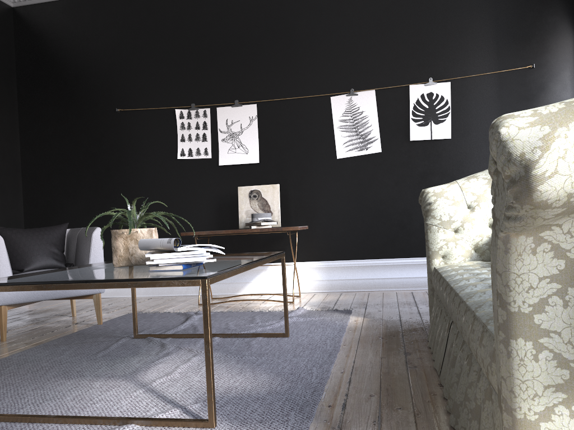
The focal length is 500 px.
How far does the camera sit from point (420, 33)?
507 cm

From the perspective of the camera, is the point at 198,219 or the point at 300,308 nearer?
the point at 300,308

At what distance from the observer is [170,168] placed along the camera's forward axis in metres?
5.61

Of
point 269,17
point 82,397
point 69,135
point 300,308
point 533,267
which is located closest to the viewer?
point 533,267

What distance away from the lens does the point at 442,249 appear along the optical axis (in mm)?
3223

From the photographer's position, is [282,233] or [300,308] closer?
[300,308]

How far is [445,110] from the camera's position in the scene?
5012 millimetres

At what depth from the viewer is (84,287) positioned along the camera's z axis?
75.4 inches

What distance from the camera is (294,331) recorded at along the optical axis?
11.1 feet

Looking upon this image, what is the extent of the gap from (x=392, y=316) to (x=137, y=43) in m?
4.18

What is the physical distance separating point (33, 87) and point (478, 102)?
506 centimetres

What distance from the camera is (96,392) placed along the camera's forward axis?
7.56 ft

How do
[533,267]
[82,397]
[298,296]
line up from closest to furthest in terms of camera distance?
[533,267]
[82,397]
[298,296]

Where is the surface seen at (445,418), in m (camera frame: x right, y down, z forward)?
(0.58, 0.71, 1.82)

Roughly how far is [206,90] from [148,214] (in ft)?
11.0

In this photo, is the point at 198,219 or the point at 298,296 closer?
the point at 298,296

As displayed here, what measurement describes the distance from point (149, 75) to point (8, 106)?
1742 millimetres

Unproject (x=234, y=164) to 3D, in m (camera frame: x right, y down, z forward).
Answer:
(-0.58, -0.66, 5.46)

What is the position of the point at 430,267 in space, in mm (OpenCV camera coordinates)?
(942, 278, 3257)

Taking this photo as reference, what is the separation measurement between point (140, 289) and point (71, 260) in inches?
56.4

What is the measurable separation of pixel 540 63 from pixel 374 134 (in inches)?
67.4

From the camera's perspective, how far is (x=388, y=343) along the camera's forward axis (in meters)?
2.96

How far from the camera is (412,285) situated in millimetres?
5070
